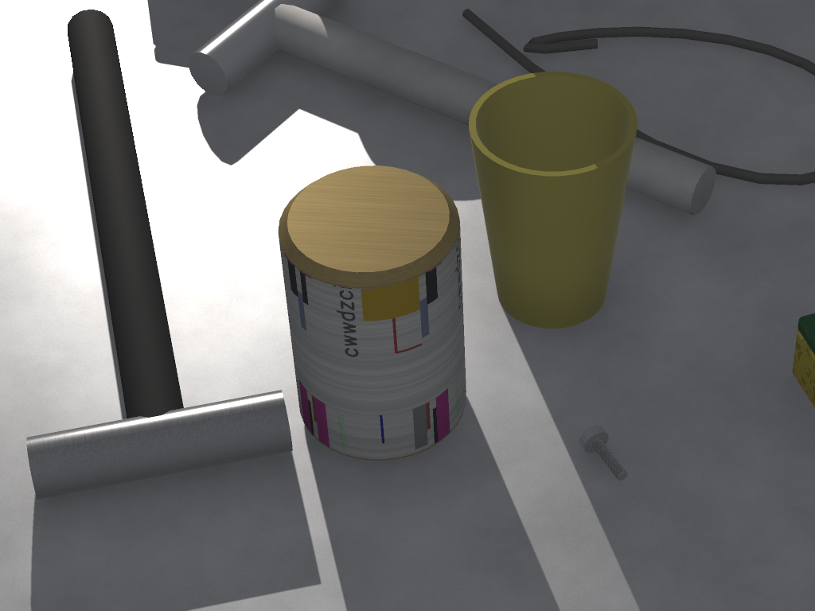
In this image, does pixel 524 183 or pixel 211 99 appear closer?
pixel 524 183

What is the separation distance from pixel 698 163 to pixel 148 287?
269 millimetres

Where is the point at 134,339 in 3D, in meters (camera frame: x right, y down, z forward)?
(-0.122, 0.015, 0.873)

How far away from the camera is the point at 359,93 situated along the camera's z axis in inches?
40.82

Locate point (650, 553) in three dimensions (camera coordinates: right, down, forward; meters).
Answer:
(0.100, 0.101, 0.804)

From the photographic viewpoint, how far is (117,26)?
1.091 metres

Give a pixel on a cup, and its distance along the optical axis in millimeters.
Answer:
[552,211], 841 millimeters

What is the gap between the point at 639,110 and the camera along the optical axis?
1.015 metres

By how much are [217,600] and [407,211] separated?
0.176m

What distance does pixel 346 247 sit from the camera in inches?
30.83

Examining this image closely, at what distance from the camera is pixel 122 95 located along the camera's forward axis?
101.3 centimetres

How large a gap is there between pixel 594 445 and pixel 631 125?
0.139 metres

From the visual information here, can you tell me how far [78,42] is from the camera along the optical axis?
104.2 cm

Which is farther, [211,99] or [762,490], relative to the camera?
[211,99]

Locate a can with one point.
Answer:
[376, 310]

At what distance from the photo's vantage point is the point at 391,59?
1.017 m

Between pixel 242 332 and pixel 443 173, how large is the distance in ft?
0.475

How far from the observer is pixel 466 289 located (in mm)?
923

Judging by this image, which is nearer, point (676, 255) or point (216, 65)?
point (676, 255)
